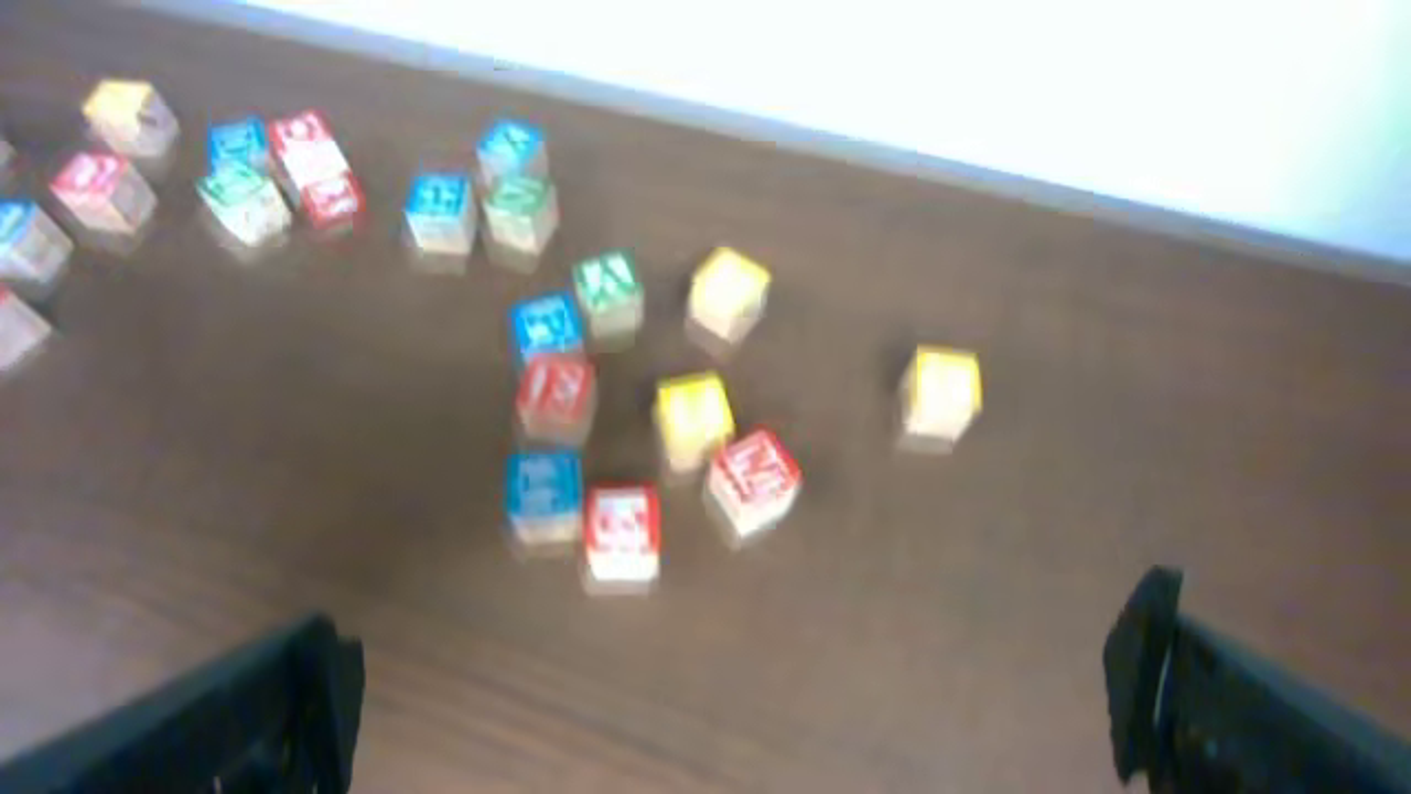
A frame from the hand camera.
(1) Can you confirm whether the pale cube located at (625, 508) is wider than 2 inches?
1) Yes
2) No
Solution: 2)
(2) I'm curious, is the yellow cube located at (693, 415) narrower than 0.81 inches?
1) No
2) Yes
Solution: 1)
